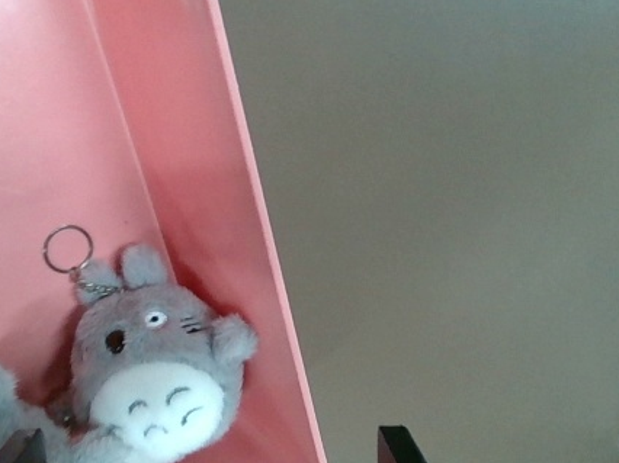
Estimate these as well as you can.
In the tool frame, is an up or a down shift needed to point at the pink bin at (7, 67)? up
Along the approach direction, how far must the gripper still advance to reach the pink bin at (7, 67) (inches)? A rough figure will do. roughly 4 in
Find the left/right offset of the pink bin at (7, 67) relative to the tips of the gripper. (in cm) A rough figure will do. 9 cm left
